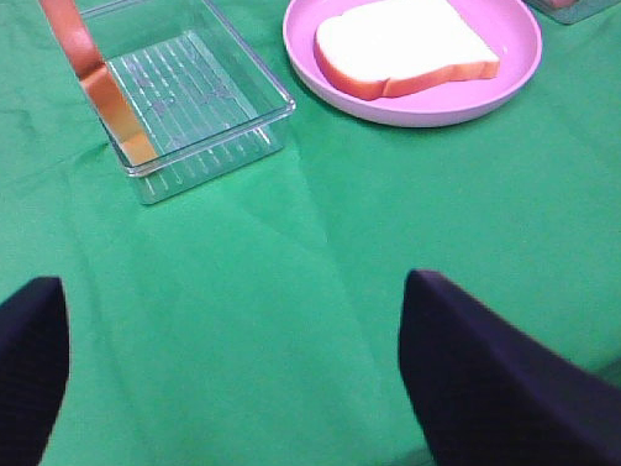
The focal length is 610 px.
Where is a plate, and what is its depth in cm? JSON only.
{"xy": [487, 4], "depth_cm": 54.9}
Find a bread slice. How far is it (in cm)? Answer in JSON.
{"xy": [401, 46], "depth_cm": 50.6}
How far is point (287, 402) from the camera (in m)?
0.348
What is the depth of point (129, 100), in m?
0.519
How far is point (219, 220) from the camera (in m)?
0.432
